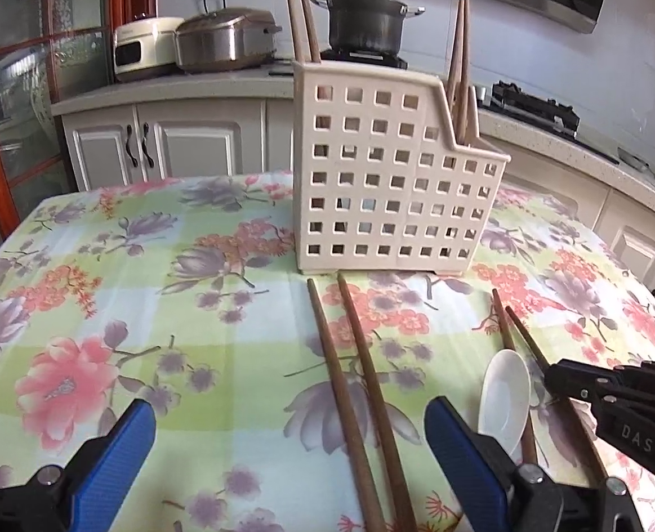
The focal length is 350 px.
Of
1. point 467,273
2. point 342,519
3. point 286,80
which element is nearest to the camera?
point 342,519

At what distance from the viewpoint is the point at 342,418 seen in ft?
0.534

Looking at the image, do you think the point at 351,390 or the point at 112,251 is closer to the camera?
the point at 351,390

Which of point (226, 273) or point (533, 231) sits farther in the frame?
point (533, 231)

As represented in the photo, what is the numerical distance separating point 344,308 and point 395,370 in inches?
2.27

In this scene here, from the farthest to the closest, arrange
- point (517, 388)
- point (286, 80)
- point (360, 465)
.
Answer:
point (286, 80), point (517, 388), point (360, 465)

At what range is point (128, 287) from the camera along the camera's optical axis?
0.749 ft

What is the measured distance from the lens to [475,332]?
22.4 centimetres

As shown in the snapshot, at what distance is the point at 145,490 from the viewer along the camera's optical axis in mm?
117

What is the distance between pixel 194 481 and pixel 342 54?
89.1 centimetres

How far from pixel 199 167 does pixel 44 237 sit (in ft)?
1.882

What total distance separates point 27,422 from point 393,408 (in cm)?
21.1

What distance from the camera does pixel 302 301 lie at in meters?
0.234

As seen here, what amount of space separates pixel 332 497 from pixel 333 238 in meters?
0.163

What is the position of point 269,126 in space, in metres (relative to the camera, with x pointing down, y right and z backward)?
(-0.302, -0.117, -0.701)

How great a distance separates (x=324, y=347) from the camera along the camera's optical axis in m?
0.200

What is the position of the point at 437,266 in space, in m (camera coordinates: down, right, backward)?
(-0.001, 0.086, -0.264)

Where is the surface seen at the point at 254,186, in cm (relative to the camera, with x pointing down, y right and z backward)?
(-9.2, -8.1, -38.4)

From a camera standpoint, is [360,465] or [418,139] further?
[418,139]

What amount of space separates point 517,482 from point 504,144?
2.106ft

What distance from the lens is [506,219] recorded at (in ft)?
1.282

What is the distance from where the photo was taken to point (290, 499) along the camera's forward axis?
0.127m

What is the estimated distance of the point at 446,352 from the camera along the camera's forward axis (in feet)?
0.680
